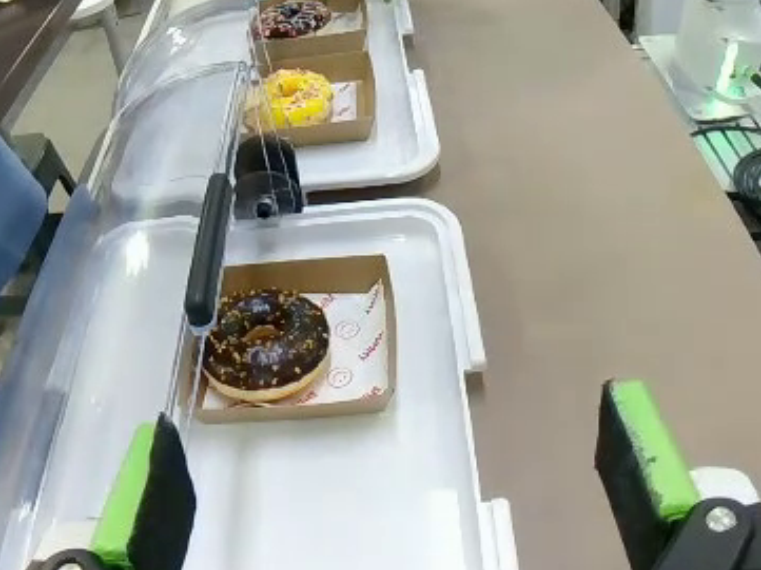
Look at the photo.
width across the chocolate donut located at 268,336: 82 mm
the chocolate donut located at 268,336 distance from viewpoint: 519 mm
